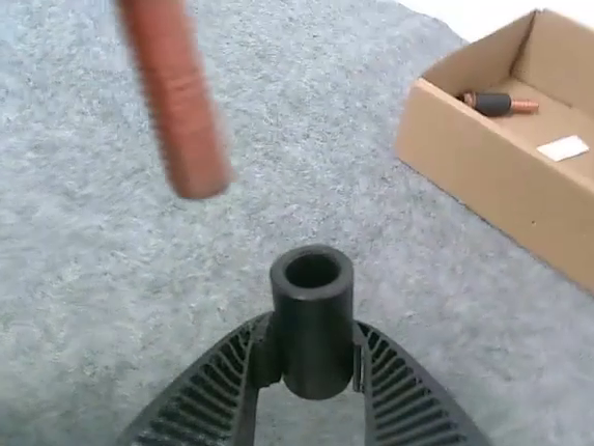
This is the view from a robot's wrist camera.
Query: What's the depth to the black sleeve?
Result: approximately 0.109 meters
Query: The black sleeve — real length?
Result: approximately 0.044 meters
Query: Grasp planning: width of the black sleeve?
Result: approximately 0.019 meters
